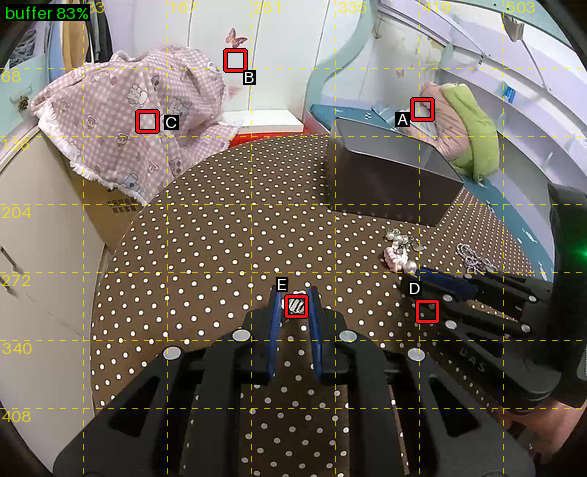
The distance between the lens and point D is 15.9 cm.
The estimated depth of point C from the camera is 49.1 cm.
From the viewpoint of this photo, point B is 100.0 cm away.
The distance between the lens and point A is 113.3 cm.
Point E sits 12.6 cm from the camera.
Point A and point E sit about 158.3 cm from each other.
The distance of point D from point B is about 146.1 cm.
